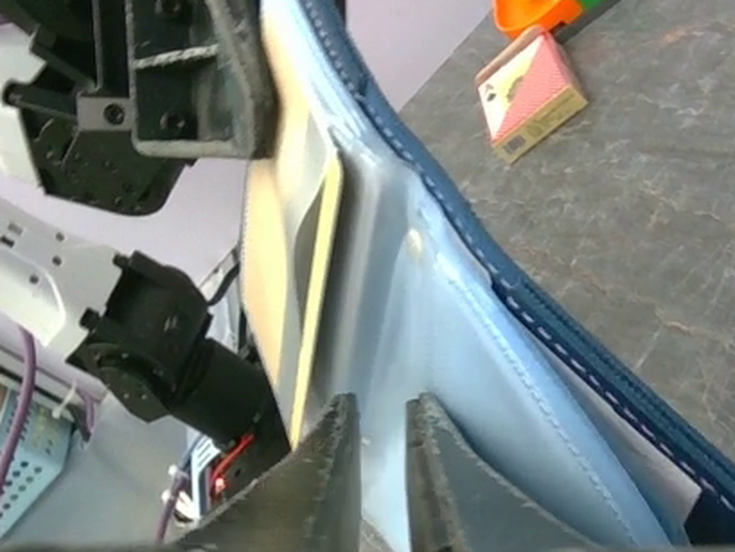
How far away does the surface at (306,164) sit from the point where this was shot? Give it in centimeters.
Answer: 15.8 centimeters
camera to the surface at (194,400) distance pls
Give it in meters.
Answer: 0.531 meters
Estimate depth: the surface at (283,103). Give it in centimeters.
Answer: 16.2 centimeters
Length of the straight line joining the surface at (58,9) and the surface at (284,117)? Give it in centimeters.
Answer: 18.4 centimeters
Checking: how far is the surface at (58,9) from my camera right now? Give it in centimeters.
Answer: 30.1 centimeters
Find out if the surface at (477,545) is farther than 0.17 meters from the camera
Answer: Nope
